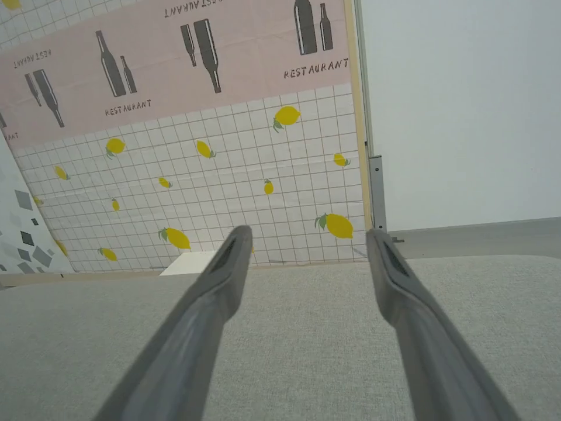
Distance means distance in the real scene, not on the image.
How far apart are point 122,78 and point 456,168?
1.00 meters

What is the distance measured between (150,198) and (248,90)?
1.571 feet

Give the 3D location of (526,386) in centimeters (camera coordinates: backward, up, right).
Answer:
(-20.5, -13.6, 19.0)

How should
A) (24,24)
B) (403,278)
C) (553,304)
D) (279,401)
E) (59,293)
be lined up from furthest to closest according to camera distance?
1. (24,24)
2. (59,293)
3. (553,304)
4. (279,401)
5. (403,278)

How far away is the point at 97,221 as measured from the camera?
104.9 cm

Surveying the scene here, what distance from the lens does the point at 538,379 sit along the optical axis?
0.681 feet

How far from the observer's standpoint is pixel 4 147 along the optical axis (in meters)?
1.02

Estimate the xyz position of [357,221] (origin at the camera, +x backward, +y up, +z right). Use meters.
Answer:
(-0.803, -0.033, 0.217)

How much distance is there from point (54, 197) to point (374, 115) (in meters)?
1.13

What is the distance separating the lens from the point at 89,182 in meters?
0.99

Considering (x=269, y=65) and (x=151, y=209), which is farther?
(x=151, y=209)

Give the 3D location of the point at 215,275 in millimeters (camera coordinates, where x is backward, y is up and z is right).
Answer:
(-86, -19, -19)

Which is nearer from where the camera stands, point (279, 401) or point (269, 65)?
point (279, 401)

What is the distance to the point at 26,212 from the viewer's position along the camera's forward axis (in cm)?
111.2

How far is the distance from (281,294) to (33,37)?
1.05 meters

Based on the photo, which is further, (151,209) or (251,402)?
(151,209)

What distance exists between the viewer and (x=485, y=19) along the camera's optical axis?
2.283 feet

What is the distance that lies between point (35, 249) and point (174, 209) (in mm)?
694

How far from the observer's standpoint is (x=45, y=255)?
118.4 cm

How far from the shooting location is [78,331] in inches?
14.98

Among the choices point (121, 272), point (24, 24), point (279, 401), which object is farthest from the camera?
point (121, 272)

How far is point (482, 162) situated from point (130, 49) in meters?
1.04

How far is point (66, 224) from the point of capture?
109.2 centimetres
